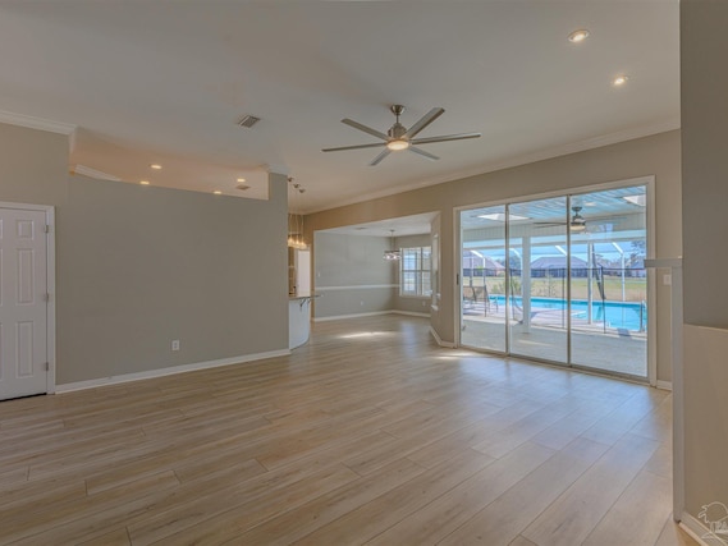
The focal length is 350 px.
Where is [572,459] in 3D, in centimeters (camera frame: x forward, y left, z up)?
(263, -157, -141)

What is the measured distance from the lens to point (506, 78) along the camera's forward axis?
10.5 ft

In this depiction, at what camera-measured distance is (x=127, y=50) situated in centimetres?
270

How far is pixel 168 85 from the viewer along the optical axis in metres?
3.21

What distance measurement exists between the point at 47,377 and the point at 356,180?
5465 millimetres

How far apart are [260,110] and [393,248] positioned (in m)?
8.59

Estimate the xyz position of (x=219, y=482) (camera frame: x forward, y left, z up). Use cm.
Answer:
(233, 98, -142)

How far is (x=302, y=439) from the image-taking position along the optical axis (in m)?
2.95

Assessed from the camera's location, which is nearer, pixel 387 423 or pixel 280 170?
pixel 387 423

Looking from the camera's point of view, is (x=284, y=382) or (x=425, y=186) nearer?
(x=284, y=382)

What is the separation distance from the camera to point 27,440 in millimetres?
2944

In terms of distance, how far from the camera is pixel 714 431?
5.68 feet

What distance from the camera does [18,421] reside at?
333 centimetres

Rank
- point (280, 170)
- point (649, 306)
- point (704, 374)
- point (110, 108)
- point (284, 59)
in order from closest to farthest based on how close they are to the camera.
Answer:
1. point (704, 374)
2. point (284, 59)
3. point (110, 108)
4. point (649, 306)
5. point (280, 170)

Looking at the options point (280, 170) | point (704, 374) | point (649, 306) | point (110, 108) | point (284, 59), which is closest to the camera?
point (704, 374)

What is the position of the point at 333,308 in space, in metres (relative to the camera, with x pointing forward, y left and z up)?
(10.67, 0.96, -1.11)

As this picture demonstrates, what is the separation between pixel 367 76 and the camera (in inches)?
121

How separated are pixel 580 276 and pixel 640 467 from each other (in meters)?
3.10

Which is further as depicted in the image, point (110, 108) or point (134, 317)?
point (134, 317)

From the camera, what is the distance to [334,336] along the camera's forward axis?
7.73 m

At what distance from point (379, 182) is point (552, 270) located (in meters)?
3.54

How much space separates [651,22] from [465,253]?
4.25m

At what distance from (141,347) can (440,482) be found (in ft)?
14.1
